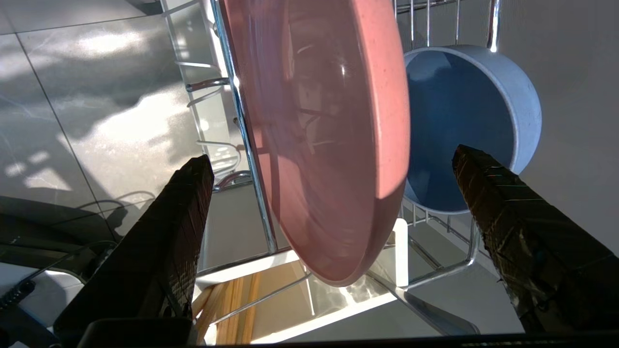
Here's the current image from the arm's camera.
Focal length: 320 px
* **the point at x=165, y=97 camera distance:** 67.2 centimeters
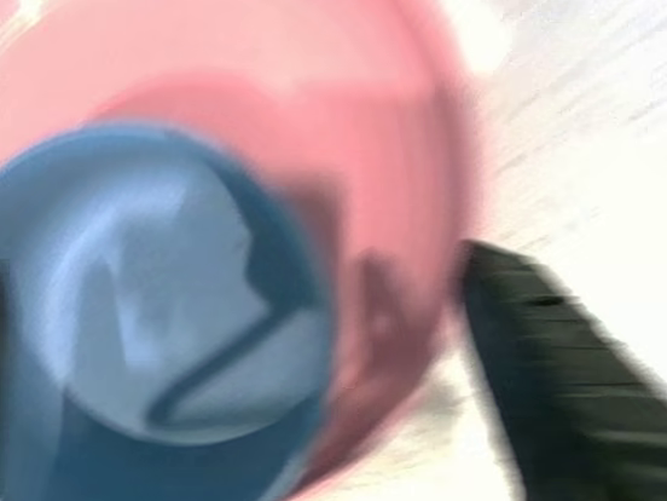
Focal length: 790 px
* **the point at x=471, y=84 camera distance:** 21.5 centimeters
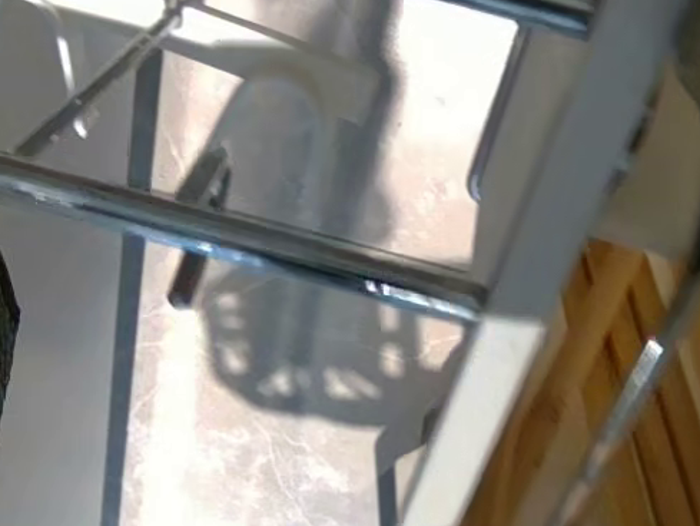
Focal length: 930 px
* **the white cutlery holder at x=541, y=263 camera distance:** 11.6 centimeters
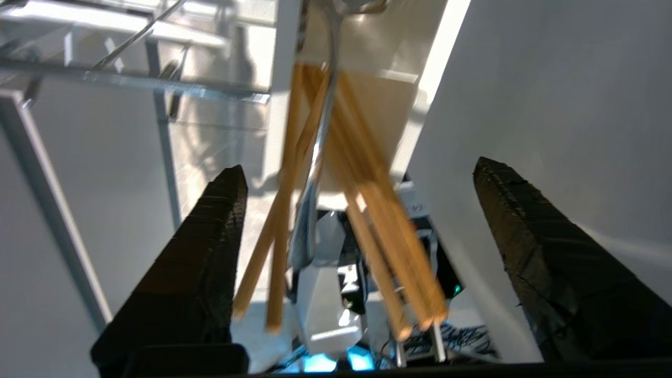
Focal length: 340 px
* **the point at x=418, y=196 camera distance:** 63.4 centimeters
